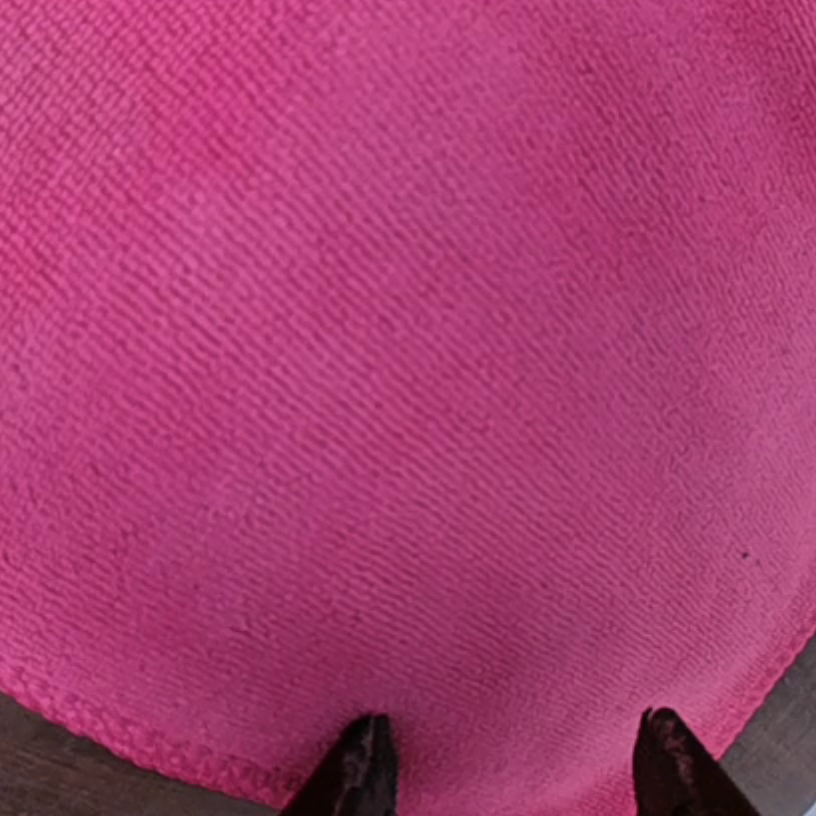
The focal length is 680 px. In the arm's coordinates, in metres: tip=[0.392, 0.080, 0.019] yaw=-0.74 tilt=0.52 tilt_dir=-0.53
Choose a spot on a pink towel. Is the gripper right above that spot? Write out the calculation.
Pink towel: at (408, 314)
Spot straight below the gripper: (494, 715)
Offset right in the image ≈ -0.009 m
Offset up in the image ≈ 0.065 m
Image right, in the arm's axes = (cos(yaw), sin(yaw)) = (cos(-0.74), sin(-0.74)) = (0.738, -0.674)
Image up, in the arm's axes = (-sin(yaw), cos(yaw)) = (0.674, 0.738)
Move = offset right * image right + offset up * image up = -0.009 * (0.738, -0.674) + 0.065 * (0.674, 0.738) = (0.037, 0.054) m
Goal = tip + move = (0.392, 0.080) + (0.037, 0.054) = (0.429, 0.134) m
Length of the move = sqrt(0.037^2 + 0.054^2) = 0.065 m
Lined up (within 0.02 m)? 0.065 >= 0.02, so no
